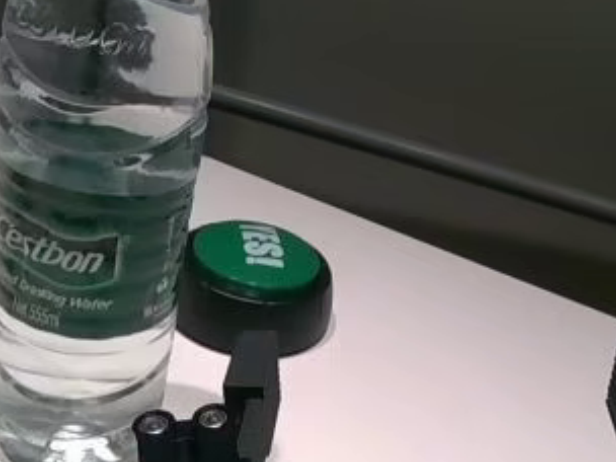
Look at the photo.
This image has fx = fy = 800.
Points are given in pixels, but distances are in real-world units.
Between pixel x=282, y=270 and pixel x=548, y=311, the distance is 200 mm.
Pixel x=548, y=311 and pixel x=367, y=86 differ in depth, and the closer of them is pixel x=548, y=311.
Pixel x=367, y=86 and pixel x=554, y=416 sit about 658 mm from each other.
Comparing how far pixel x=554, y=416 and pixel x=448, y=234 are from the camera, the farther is pixel x=448, y=234.
